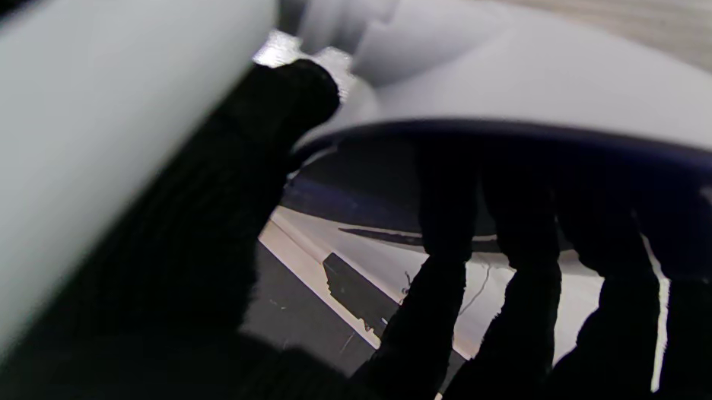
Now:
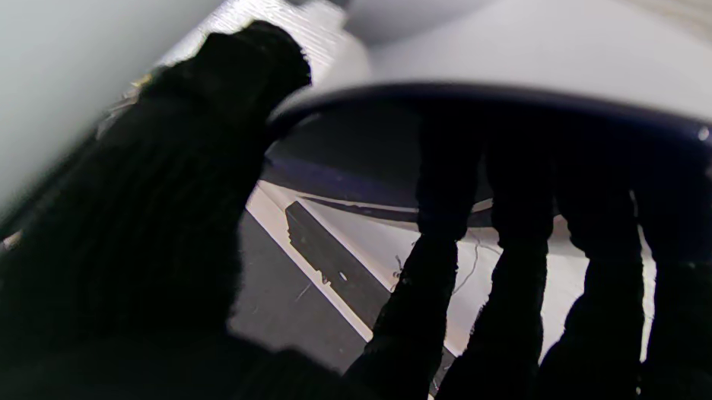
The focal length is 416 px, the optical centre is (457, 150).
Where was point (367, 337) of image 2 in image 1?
hidden
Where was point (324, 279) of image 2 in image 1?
[365, 326]
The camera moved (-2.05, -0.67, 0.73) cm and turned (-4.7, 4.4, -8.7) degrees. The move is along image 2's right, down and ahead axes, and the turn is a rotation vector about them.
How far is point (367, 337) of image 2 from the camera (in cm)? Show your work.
In image 1: hidden, so can't triangulate
Depth by eye ≈ 53.3 cm
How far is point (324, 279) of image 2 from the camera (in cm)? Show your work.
In image 1: (365, 326)
Lens distortion: small
With the camera's turn undone = (365, 326) rotated by (4.7, -4.4, 8.7) degrees = (311, 273)
Parallax in x = 311 - 324 = -13 px
Pixels from centre = 311 - 457 = -146 px
Depth = (focal length · move right - pixels from centre · move ahead) / parallax = (416 · (-2.05) - (-146) · 0.73) / (-13) = (-852.8 - (-106.58)) / (-13) = -746.22 / (-13) = 57.4 cm
